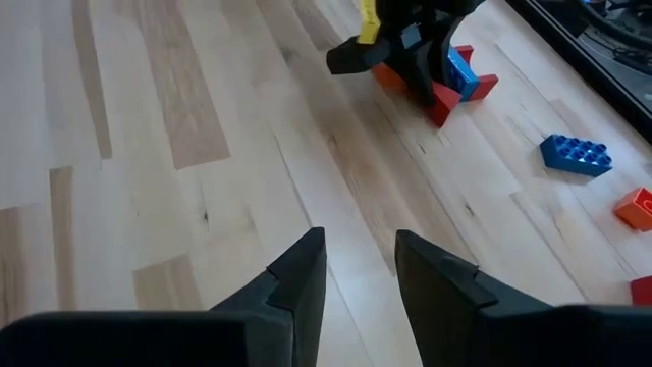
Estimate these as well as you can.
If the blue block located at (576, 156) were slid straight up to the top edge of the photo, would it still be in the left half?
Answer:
No
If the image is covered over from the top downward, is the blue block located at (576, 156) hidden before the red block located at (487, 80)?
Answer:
No
